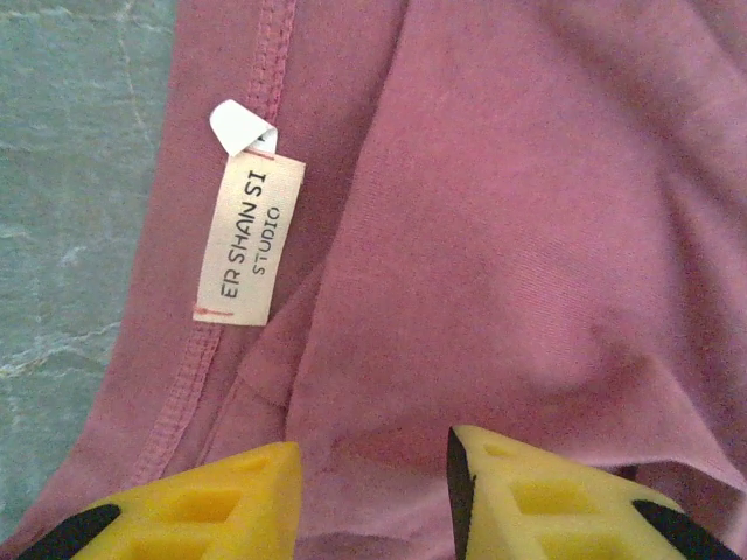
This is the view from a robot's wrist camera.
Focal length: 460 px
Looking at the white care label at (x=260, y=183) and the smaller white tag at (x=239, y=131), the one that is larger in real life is the white care label.
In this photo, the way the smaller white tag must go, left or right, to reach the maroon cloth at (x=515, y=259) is right.
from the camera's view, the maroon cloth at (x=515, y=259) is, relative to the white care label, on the right.
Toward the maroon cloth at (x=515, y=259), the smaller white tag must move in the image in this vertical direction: down.
